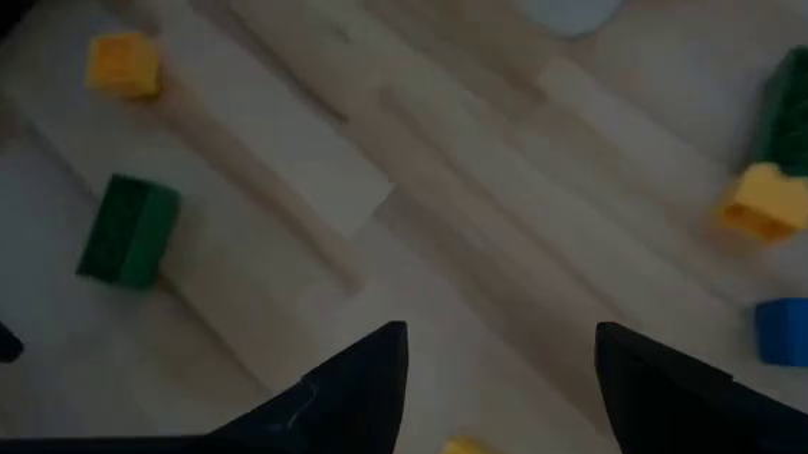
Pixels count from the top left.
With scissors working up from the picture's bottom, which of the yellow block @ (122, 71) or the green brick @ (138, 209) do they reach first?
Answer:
the green brick
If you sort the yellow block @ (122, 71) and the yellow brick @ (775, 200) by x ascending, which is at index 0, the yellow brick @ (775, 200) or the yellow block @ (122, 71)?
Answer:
the yellow block
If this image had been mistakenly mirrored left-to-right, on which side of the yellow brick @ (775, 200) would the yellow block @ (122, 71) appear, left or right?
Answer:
right
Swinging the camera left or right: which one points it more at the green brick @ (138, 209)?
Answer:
left
